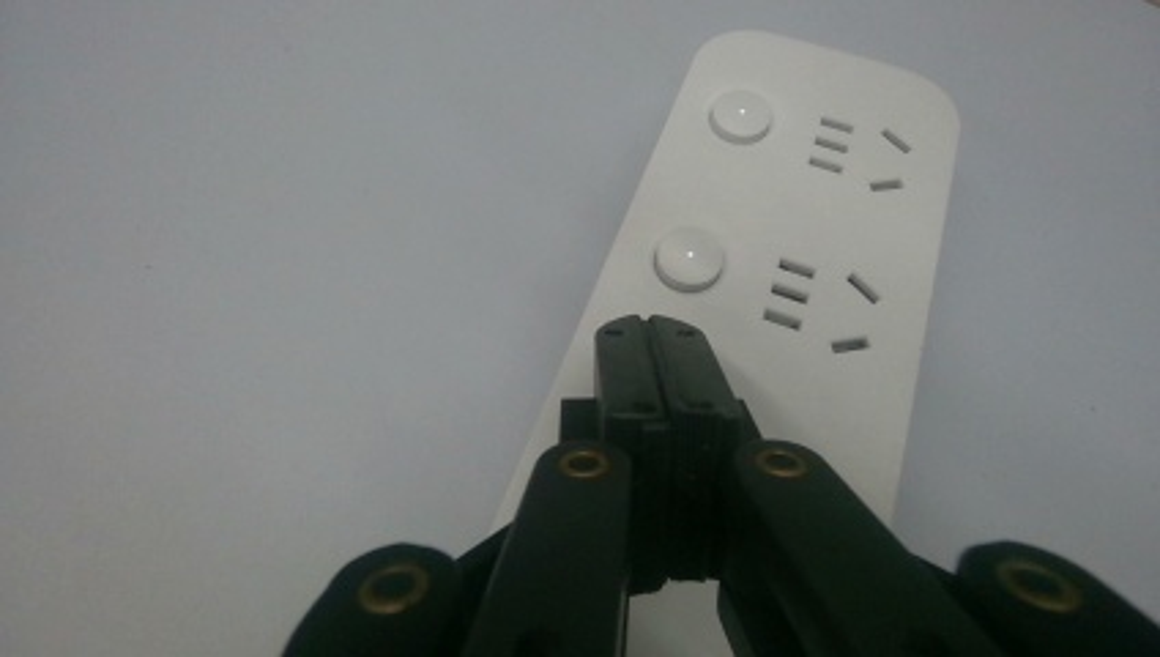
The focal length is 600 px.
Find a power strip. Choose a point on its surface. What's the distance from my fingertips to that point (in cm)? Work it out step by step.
Where the fingertips would meet: pixel (626, 362), depth ≈ 11.2 cm
Power strip: pixel (778, 239), depth ≈ 13.1 cm
Forward = object depth - fingertip depth = 13.1 - 11.2 = 1.9 cm
Right of the fingertips ≈ 3.5 cm
Down from the fingertips ≈ -2.6 cm
Total distance = √(forward² + right² + down²) = √(1.9² + 3.5² + (-2.6)²) = 4.8 cm
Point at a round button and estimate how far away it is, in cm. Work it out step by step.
Pixel: (690, 253)
Edges: (655, 260), (723, 260)
Apparent size = 723 - 655 = 68 px
Actual size ≈ 1.5 cm
Distance = focal length · actual size / apparent size = 600 · 1.5 / 68 = 13.2 cm
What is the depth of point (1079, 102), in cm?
19.0
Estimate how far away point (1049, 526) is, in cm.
13.7
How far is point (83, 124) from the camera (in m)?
0.185
